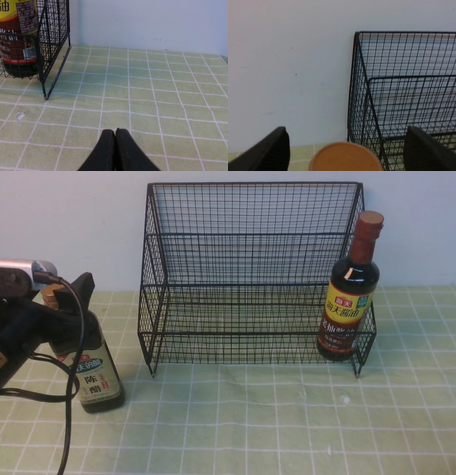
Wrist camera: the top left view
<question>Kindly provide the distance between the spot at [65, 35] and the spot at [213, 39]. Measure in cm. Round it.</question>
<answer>40 centimeters</answer>
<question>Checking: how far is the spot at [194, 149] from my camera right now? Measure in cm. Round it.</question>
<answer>34 centimeters</answer>
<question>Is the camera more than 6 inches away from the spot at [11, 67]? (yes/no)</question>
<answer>yes</answer>
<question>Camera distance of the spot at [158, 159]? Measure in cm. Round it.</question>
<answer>32 centimeters</answer>
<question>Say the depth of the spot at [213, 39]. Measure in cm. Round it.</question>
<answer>60 centimeters</answer>
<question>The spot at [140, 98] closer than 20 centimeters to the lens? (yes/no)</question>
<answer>no</answer>
